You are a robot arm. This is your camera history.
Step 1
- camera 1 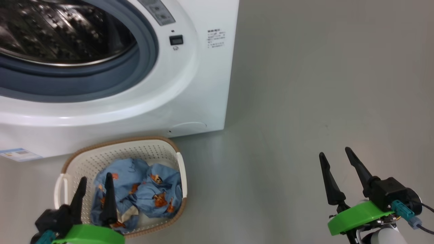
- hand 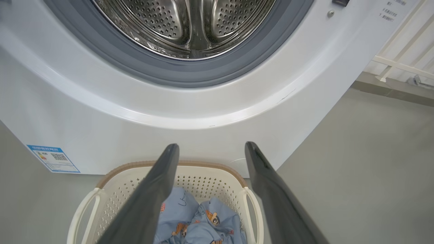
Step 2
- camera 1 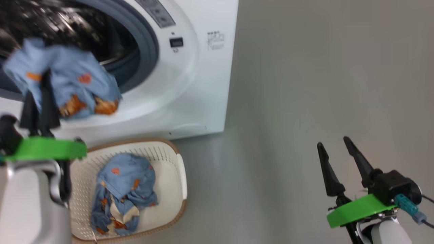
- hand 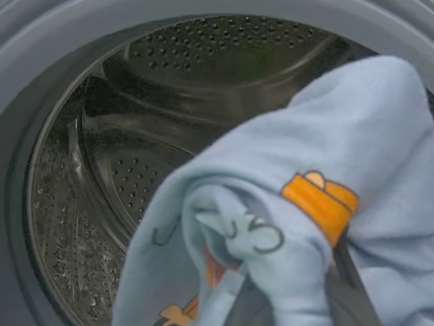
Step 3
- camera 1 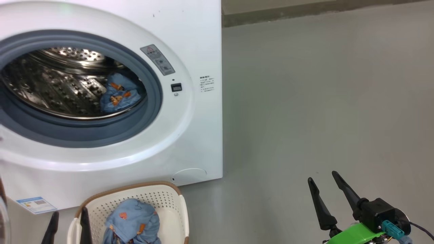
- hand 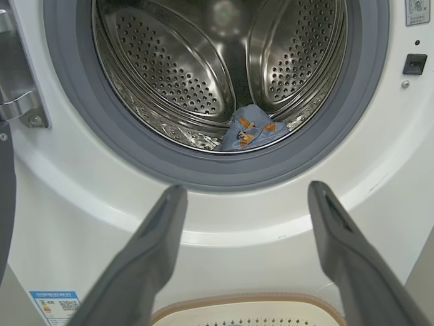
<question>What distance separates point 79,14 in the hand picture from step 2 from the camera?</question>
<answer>Approximately 0.140 m.</answer>
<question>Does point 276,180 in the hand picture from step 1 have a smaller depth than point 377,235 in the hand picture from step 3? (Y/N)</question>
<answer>Y.</answer>
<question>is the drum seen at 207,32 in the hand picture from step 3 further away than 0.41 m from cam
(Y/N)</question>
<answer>Y.</answer>
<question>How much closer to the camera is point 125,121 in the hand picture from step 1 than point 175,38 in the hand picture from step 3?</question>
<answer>0.296 m.</answer>
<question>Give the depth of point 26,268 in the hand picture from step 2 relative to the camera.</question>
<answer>Approximately 0.251 m.</answer>
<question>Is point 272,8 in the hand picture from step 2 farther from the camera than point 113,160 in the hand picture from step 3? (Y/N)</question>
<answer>N.</answer>
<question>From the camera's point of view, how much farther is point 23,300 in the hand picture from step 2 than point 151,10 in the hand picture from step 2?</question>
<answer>Approximately 0.105 m.</answer>
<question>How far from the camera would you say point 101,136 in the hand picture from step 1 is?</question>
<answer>Approximately 0.293 m.</answer>
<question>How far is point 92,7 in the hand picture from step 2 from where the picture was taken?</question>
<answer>Approximately 0.138 m.</answer>
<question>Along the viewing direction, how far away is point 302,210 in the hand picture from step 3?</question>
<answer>Approximately 0.392 m.</answer>
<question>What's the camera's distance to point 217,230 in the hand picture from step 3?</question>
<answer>Approximately 0.409 m.</answer>
